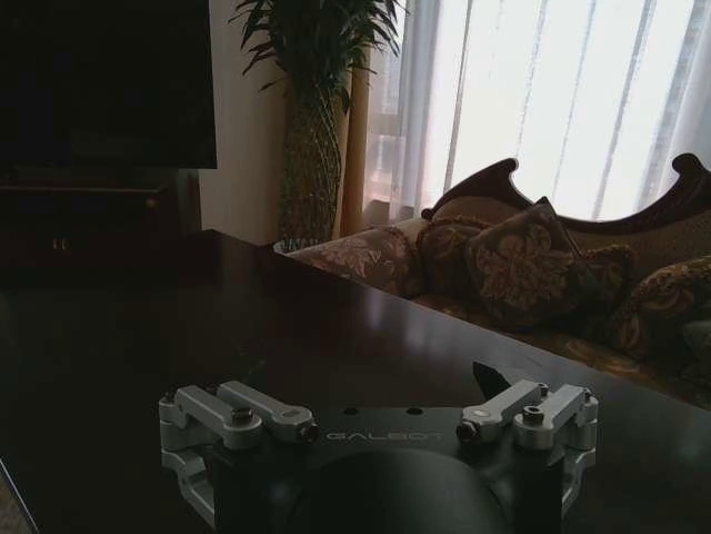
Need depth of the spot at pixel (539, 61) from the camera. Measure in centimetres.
about 203.2 centimetres
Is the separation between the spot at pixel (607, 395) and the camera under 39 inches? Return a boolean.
true
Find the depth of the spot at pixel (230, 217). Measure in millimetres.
about 2831 millimetres
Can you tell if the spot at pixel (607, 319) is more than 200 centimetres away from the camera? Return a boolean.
false
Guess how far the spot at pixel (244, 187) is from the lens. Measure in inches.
about 112.1 inches
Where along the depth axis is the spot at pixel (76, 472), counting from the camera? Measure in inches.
about 12.1 inches
